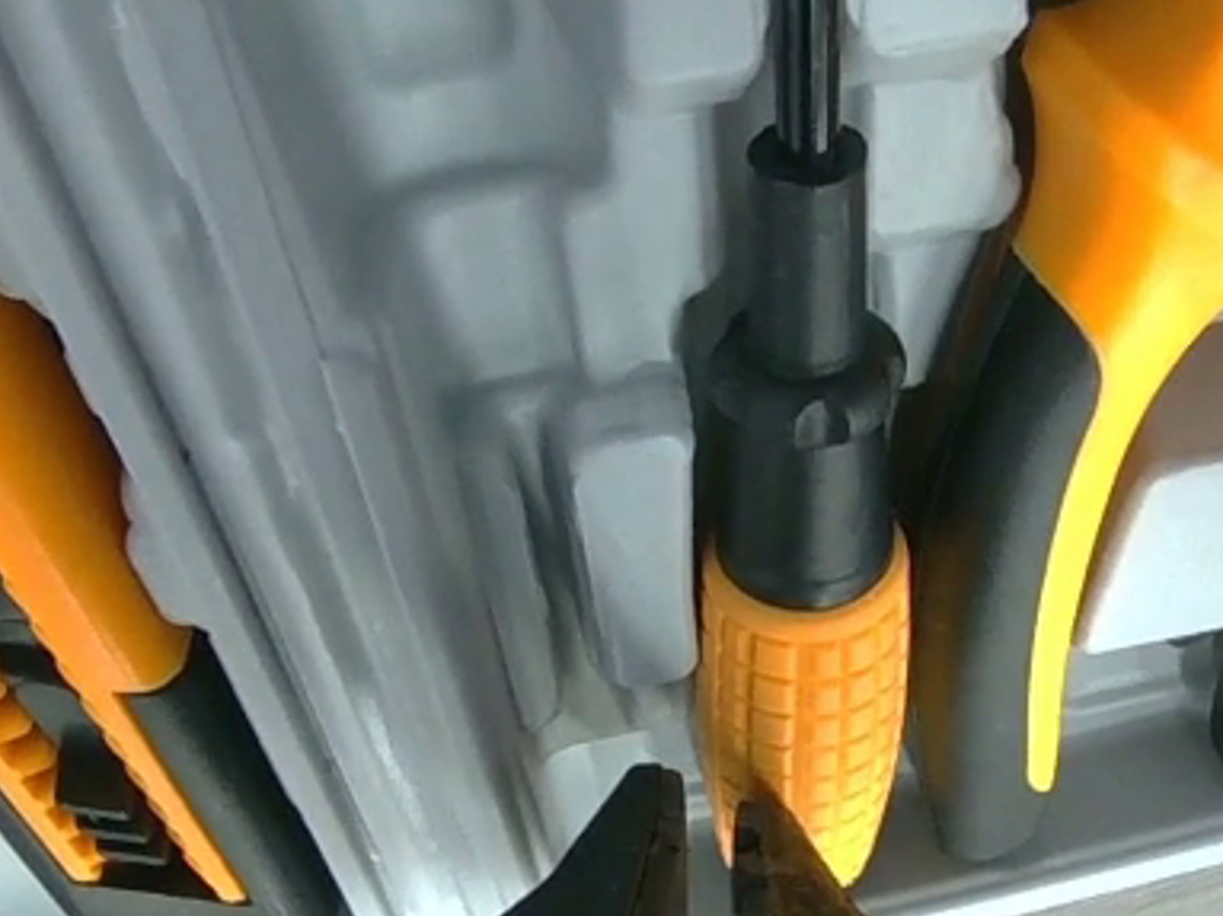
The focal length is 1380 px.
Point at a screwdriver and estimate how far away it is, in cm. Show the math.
Location: (809, 365)
Opposite edges: (708, 374), (900, 379)
Apparent span = √((900 − 708)² + (379 − 374)²) = 192 px
True span ≈ 1.5 cm
Depth = focal length × true span / apparent span = 1380 × 1.5 / 192 = 10.8 cm
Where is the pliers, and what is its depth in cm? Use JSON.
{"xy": [1211, 78], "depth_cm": 9.4}
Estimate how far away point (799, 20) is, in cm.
8.8
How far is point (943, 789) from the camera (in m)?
0.159
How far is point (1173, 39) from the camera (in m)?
0.094
